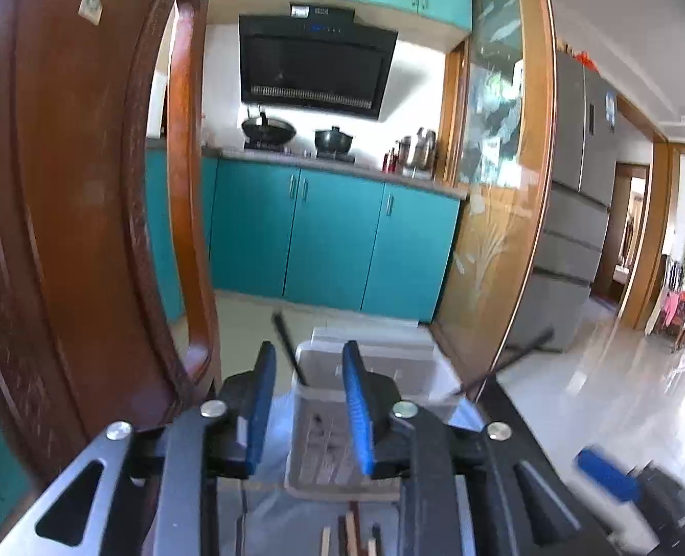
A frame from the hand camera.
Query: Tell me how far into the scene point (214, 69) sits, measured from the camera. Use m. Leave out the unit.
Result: 1.70
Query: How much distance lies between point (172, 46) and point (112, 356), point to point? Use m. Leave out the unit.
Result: 0.32
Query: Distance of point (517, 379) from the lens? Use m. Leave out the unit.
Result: 1.41
